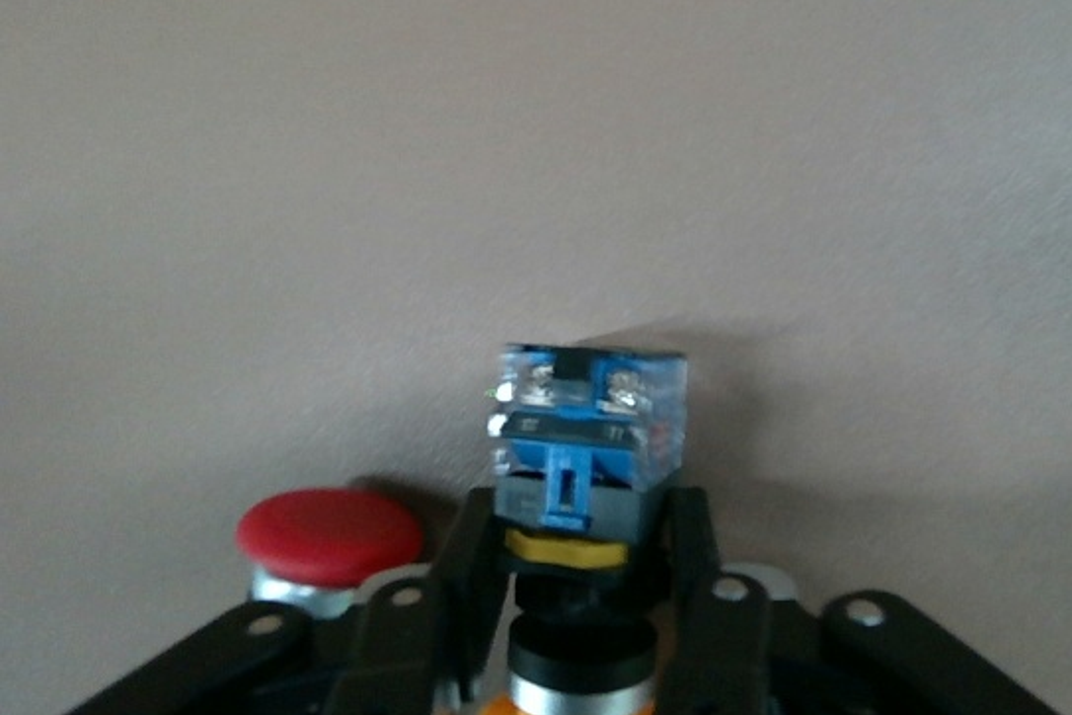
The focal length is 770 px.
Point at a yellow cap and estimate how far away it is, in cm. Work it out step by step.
Pixel: (567, 552)
Edges: (506, 544), (626, 559)
Span in the image = √((626 - 506)² + (559 - 544)²) = 121 px
True span ≈ 2.2 cm
Depth = focal length × true span / span in the image = 770 × 2.2 / 121 = 14.0 cm
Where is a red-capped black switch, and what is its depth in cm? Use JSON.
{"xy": [326, 536], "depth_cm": 15.9}
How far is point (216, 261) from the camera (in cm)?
21.0
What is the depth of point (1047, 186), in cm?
15.5
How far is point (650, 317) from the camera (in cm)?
17.5
